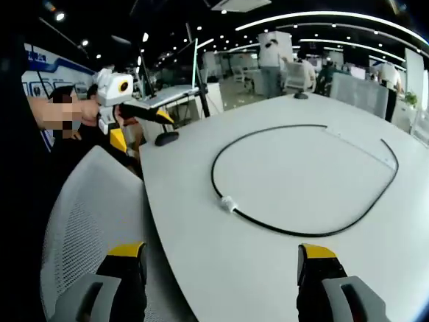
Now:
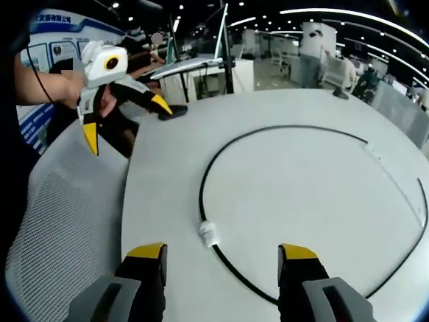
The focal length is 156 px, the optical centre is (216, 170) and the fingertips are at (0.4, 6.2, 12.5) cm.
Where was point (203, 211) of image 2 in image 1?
[219, 192]
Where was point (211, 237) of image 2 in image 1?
[231, 204]
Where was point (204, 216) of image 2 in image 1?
[221, 195]
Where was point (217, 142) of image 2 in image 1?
[211, 152]
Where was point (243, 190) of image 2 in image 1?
[242, 176]
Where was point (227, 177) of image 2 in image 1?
[229, 173]
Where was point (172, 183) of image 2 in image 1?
[187, 184]
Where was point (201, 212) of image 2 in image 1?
[218, 194]
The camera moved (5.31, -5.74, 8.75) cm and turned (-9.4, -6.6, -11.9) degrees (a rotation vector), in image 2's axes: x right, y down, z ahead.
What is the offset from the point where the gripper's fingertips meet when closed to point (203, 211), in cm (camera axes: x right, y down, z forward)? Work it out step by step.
Match in image 1: (219, 192)
Lens distortion: small
Corrected for the turn = (219, 192) rotated by (9.4, 6.6, 11.9) degrees = (235, 168)
Shift in y = 168 - 211 = -43 px
Pixels from centre = 168 - 170 = -2 px
Depth = (focal length * move down - pixels from centre * move ahead) / shift = (156 * (-5.74) - (-2) * 8.75) / (-43) = (-895.44 - (-17.5)) / (-43) = -877.94 / (-43) = 20.4 cm
Right of the camera = (x - centre x) * depth / focal length = (203 - 216) * 20.4 / 156 = -1.7 cm
Down from the camera = (y - centre y) * depth / focal length = (211 - 170) * 20.4 / 156 = 5.4 cm
Offset = (right, down, depth) - fingertips = (-1.7, 5.4, 20.4) - (0.4, 6.2, 12.5) = (-2.1, -0.8, 7.9) cm
Would closing now pinch that exact spot? no
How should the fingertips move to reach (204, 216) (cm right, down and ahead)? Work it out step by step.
Match in image 1: (221, 195)
Lens distortion: small
Corrected for the turn = (221, 195) rotated by (9.4, 6.6, 11.9) degrees = (236, 172)
Shift in y = 172 - 216 = -44 px
Pixels from centre = 172 - 170 = 2 px
Depth = (focal length * move down - pixels from centre * move ahead) / shift = (156 * (-5.74) - 2 * 8.75) / (-44) = (-895.44 - 17.5) / (-44) = -912.94 / (-44) = 20.7 cm
Right of the camera ~ -1.6 cm
Down from the camera ~ 6.3 cm
Offset = (right, down, depth) - fingertips = (-1.6, 6.3, 20.7) - (0.4, 6.2, 12.5) = (-2.0, 0.1, 8.2) cm
Would closing now pinch that exact spot? no
